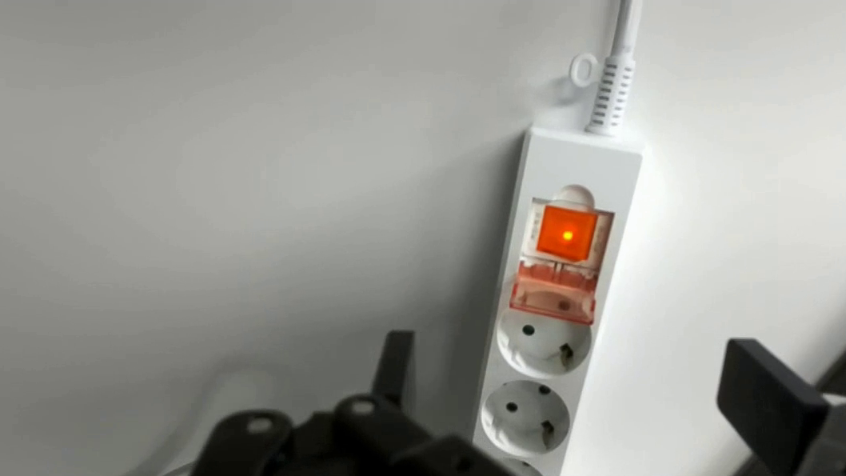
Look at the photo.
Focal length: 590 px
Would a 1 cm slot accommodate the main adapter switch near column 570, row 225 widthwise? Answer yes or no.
no
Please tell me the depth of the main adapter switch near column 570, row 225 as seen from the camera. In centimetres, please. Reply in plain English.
It's roughly 23.6 cm from the lens.
